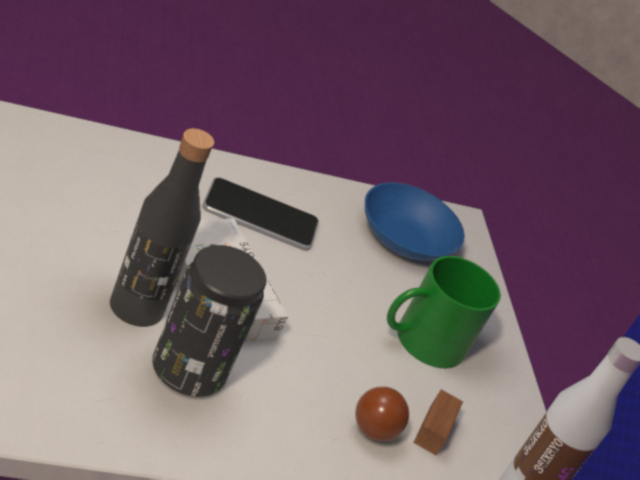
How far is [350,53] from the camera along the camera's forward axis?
3.309 meters

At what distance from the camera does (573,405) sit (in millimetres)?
1181

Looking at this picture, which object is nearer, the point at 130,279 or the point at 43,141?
the point at 130,279

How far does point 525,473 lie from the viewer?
1.236m

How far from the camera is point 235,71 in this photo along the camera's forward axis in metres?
3.029

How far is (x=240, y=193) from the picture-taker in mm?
1492

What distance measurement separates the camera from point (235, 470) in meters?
1.171

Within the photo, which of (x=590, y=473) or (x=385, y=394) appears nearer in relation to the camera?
(x=385, y=394)

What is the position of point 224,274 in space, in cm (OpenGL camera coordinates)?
(-9.1, -3.3, -115.3)

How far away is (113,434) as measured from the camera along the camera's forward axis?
3.777 feet

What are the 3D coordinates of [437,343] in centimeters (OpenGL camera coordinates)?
(13.3, -11.7, -136.8)

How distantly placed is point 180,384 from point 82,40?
1.844 meters

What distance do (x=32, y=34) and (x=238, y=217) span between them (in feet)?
5.121

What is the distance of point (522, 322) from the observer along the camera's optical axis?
2670 millimetres

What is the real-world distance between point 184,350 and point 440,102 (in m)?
2.205

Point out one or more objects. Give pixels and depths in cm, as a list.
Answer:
- phone (261, 213): 147.7 cm
- jar (209, 320): 115.0 cm

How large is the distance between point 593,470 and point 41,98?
1.455m

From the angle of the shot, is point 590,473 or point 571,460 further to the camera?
point 590,473
